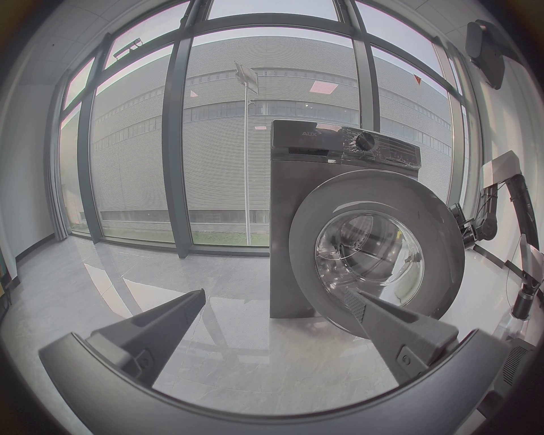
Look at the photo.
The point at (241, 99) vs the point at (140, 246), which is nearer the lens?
point at (241, 99)

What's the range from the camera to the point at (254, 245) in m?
1.250

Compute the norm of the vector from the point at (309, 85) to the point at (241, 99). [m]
0.517

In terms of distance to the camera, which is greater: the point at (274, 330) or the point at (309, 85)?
point at (309, 85)

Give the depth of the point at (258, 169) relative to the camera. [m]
1.054

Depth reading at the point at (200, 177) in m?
1.067

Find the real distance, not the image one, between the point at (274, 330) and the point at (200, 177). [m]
1.126

